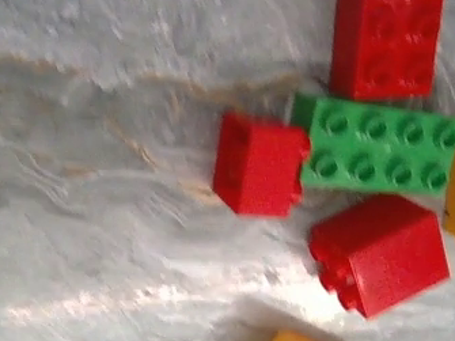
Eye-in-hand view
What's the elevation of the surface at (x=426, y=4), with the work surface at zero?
1.9 cm
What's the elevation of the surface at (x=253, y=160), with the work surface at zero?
3.1 cm
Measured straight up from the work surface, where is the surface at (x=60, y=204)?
0.0 cm
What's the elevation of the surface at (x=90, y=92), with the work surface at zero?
0.0 cm
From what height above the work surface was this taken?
19.5 cm
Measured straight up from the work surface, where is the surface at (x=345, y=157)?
1.9 cm
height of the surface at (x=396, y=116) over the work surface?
1.9 cm
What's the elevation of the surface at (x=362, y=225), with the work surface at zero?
1.5 cm
